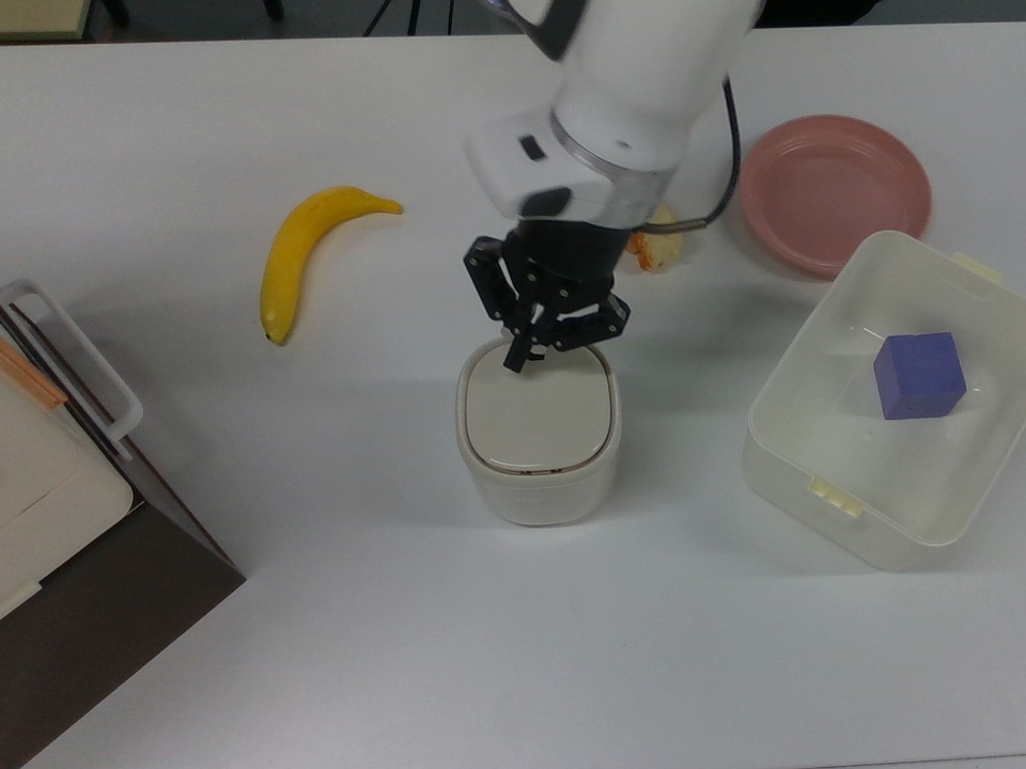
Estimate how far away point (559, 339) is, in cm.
70.2
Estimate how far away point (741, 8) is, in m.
0.51
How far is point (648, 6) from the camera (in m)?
0.49
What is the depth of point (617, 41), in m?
0.51
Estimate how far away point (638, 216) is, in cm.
60.0
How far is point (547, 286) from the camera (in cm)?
67.4
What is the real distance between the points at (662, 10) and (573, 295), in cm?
22.6
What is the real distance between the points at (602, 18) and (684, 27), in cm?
4.8
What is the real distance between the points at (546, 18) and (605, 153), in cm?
8.2
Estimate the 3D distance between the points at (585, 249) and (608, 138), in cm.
8.7
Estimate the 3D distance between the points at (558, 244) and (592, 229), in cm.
2.5
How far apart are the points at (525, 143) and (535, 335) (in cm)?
17.7
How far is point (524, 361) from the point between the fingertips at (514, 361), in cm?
1.6
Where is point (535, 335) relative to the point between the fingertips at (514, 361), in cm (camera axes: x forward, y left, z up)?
-4.1, -2.0, 1.8
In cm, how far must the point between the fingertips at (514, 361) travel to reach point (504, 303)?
5.9
